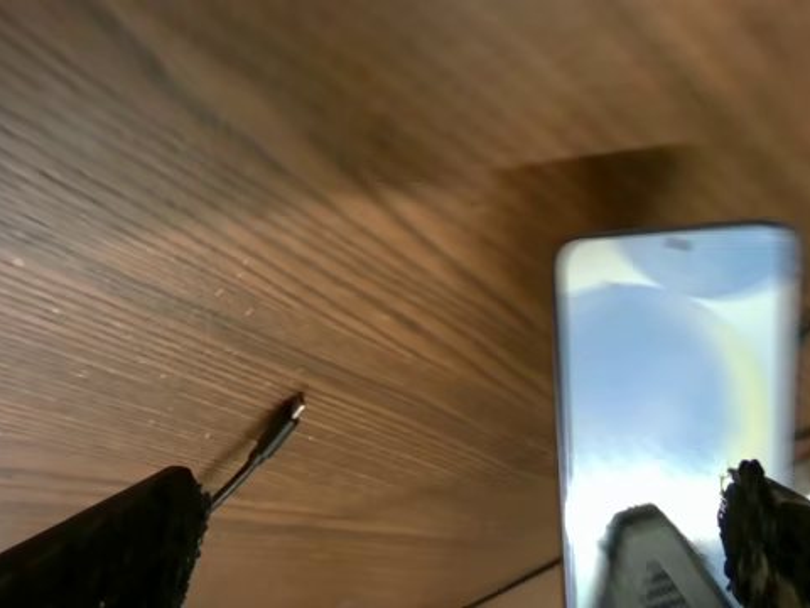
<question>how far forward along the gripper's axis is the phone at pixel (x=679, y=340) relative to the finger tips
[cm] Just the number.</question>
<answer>6.9</answer>
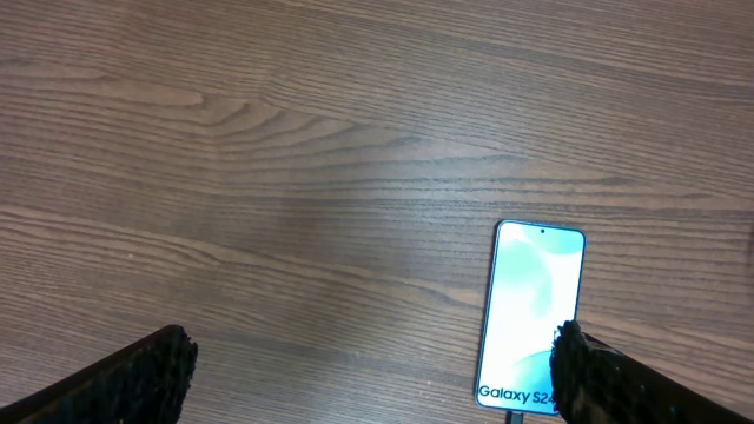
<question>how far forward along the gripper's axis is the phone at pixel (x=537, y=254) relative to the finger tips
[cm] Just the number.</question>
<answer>20.1</answer>
